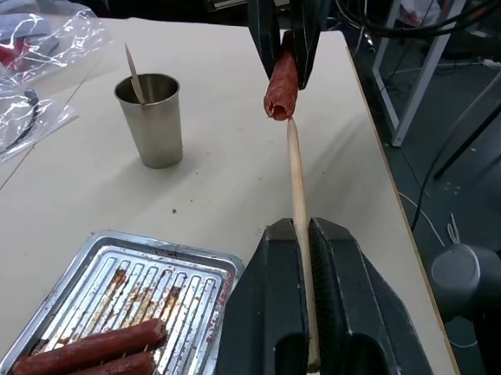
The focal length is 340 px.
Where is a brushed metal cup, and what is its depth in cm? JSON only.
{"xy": [152, 119], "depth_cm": 33.9}
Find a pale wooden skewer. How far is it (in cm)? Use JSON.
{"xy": [300, 214], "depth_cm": 10.0}
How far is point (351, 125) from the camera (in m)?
0.463
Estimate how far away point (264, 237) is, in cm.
8.0
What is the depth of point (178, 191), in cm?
36.6
